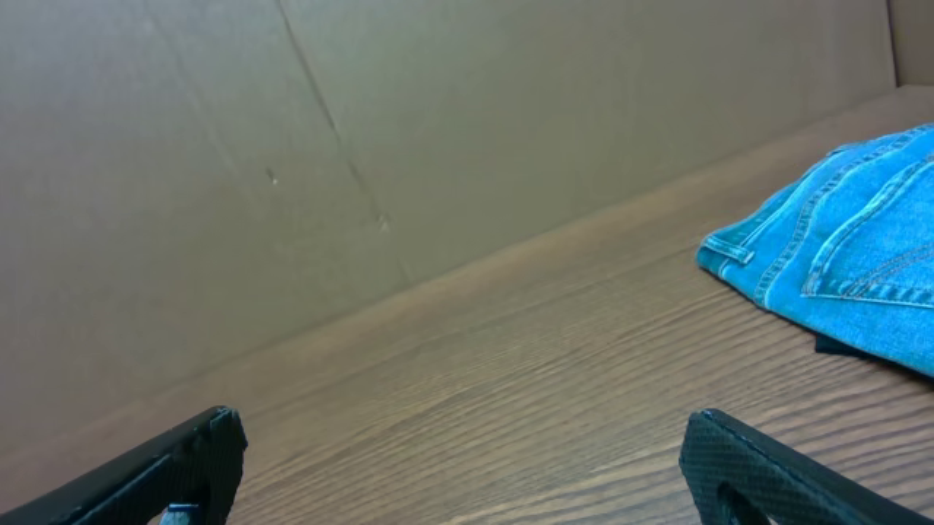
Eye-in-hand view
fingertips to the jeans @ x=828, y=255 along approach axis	8.8 in
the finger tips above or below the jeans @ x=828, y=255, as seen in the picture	Below
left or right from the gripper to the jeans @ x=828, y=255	Right
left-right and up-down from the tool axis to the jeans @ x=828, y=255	Right by 9.8 in / down by 2.3 in
